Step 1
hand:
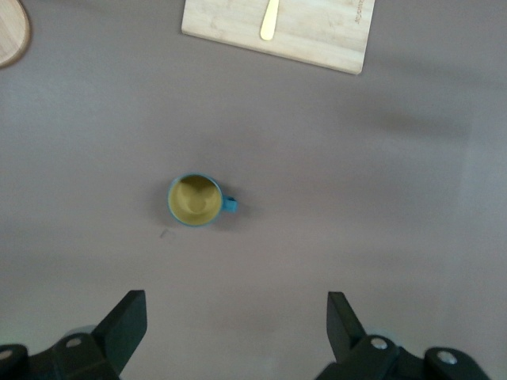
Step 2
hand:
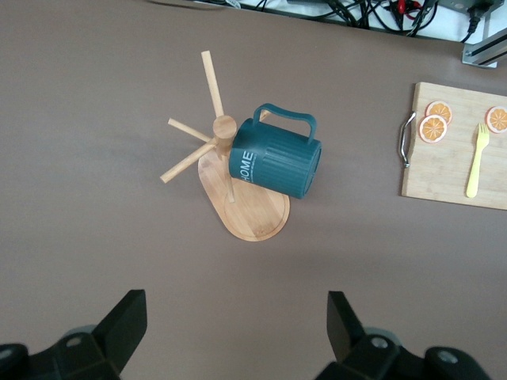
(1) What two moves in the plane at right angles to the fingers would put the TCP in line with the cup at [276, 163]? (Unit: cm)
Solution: Lining the jaws up with the cup at [276, 163] requires a translation of 3.3 centimetres to the right and 8.0 centimetres up.
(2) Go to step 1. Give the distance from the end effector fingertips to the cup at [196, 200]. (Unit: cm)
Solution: The distance from the fingertips to the cup at [196, 200] is 40.2 centimetres.
